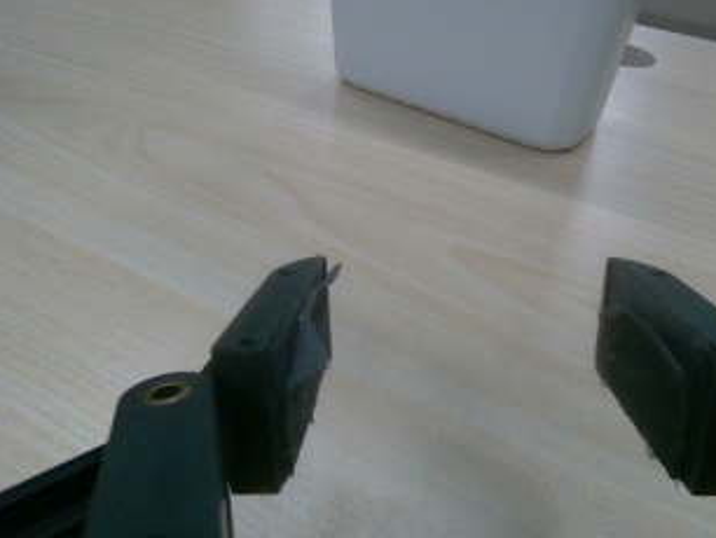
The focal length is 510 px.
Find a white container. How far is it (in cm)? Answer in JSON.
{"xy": [492, 50], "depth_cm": 22.5}
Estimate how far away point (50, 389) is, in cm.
13.5
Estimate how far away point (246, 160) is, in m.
0.222
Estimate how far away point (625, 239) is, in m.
0.201
